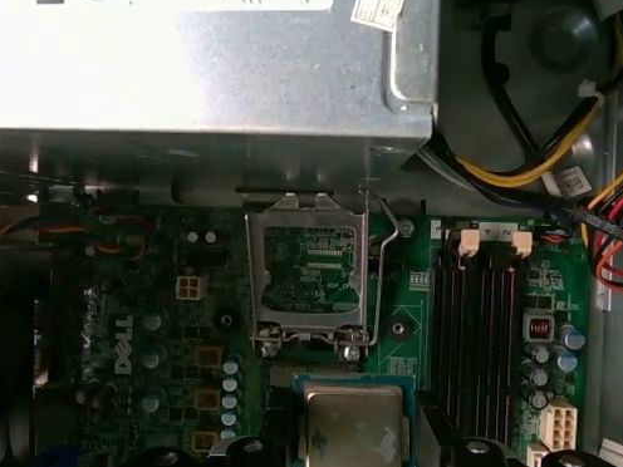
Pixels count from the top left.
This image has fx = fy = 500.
distance from camera to point (519,229) (inches)? -> 8.3 inches
Camera distance of point (166,85) (inches)? -> 3.0 inches
point (531,291) or point (381,128) nearer to camera -> point (381,128)
I'd like the distance from the camera to point (234,315). (in inches) -> 8.6 inches
